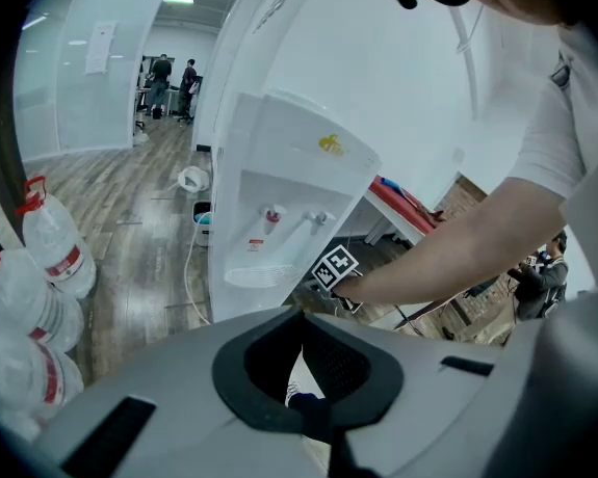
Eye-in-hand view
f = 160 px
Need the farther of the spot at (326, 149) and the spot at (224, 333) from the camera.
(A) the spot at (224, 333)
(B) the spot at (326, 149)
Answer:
B
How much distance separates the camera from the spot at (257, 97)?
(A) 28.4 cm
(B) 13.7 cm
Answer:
B
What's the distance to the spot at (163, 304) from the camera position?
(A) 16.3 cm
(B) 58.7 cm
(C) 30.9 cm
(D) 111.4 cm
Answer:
B
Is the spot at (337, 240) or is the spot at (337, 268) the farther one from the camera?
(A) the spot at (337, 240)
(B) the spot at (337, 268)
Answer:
A
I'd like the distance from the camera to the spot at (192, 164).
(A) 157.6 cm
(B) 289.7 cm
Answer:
A
